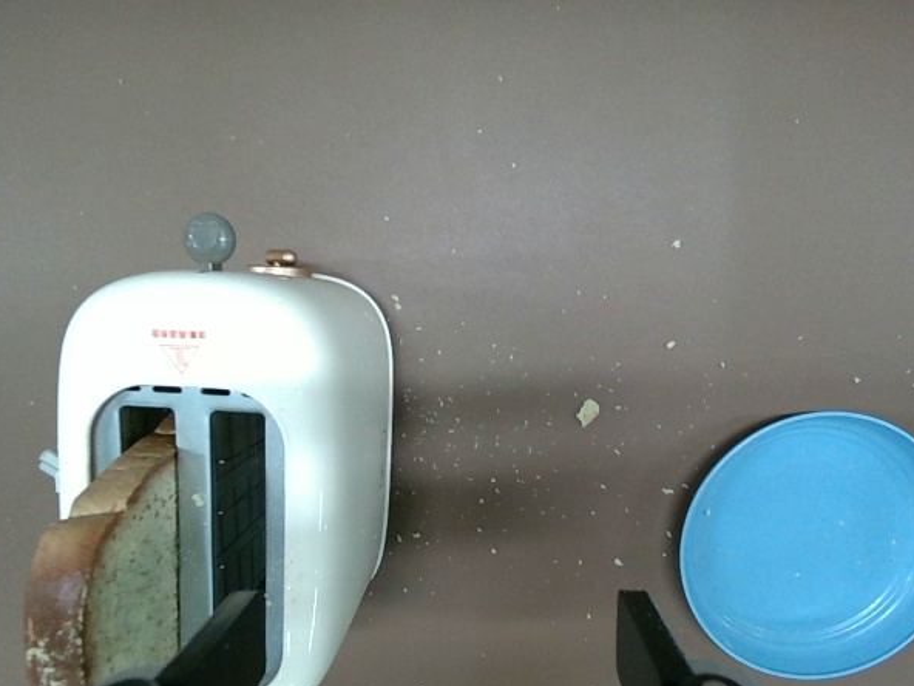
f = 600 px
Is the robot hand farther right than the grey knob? Yes
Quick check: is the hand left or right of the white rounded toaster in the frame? Right
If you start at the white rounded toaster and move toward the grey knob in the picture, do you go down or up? Up
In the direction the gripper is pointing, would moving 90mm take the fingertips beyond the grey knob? No
